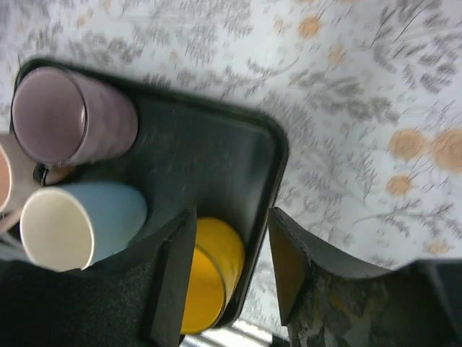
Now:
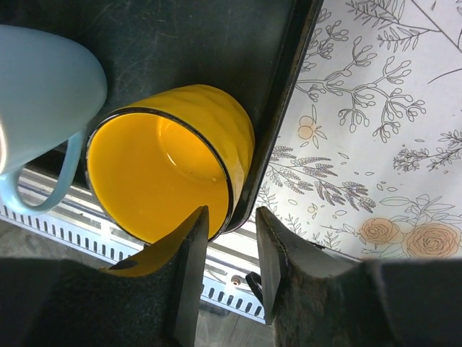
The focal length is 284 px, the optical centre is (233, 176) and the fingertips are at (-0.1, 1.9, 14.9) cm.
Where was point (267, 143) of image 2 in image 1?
[252, 258]
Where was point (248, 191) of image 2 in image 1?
[239, 294]
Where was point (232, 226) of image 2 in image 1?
[225, 322]
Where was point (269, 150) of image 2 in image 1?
[253, 263]
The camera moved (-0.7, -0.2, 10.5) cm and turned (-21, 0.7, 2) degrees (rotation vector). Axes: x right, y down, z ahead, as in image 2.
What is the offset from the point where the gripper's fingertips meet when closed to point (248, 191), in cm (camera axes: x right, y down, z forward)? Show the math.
Match in image 1: (239, 294)
Lens distortion: small
Corrected for the turn = (239, 294) rotated by (21, -0.7, -2) degrees = (237, 184)
Shift in x = 237 - 248 = -11 px
Pixels from centre = 237 - 233 = 4 px
Depth = (focal length * move right - pixels from centre * move ahead) / shift = (284 * (-0.7) - 4 * 10.5) / (-11) = (-198.8 - 42) / (-11) = -240.8 / (-11) = 21.9 cm
Right of the camera = (x - centre x) * depth / focal length = (248 - 233) * 21.9 / 284 = 1.2 cm
Down from the camera = (y - centre y) * depth / focal length = (191 - 176) * 21.9 / 284 = 1.2 cm
From the fingertips = (right, down, depth) - fingertips = (1.2, 1.2, 21.9) - (-0.1, 1.9, 14.9) = (1.3, -0.7, 7.0) cm
Between the fingers? no
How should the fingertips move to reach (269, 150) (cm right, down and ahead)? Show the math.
Match in image 1: (253, 263)
Lens distortion: small
Corrected for the turn = (253, 263) rotated by (21, -0.7, -2) degrees = (250, 156)
Shift in x = 250 - 269 = -19 px
Pixels from centre = 250 - 233 = 17 px
Depth = (focal length * move right - pixels from centre * move ahead) / shift = (284 * (-0.7) - 17 * 10.5) / (-19) = (-198.8 - 178.5) / (-19) = -377.3 / (-19) = 19.9 cm
Right of the camera = (x - centre x) * depth / focal length = (269 - 233) * 19.9 / 284 = 2.5 cm
Down from the camera = (y - centre y) * depth / focal length = (150 - 176) * 19.9 / 284 = -1.8 cm
From the fingertips = (right, down, depth) - fingertips = (2.5, -1.8, 19.9) - (-0.1, 1.9, 14.9) = (2.6, -3.7, 5.0) cm
Between the fingers? no
